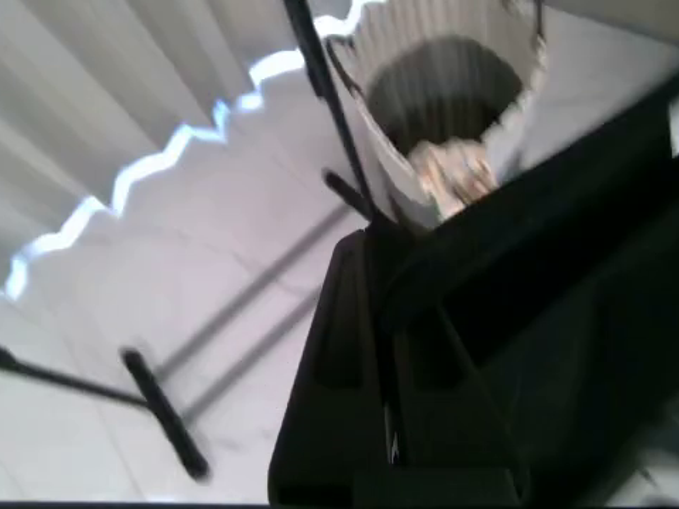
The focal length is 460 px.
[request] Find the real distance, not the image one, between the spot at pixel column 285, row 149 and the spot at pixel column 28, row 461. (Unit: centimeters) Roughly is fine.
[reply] Roughly 107 centimeters in a straight line.
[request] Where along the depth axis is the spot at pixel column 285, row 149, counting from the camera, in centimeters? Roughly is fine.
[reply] Roughly 141 centimeters.
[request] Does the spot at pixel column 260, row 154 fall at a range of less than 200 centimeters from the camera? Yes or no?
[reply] Yes.
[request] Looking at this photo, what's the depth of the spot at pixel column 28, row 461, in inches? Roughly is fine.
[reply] I'd say 44 inches.
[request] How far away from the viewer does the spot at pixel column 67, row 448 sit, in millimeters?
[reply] 1109 millimeters or so.
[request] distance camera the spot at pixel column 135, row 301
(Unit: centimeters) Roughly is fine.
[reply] 127 centimeters from the camera.
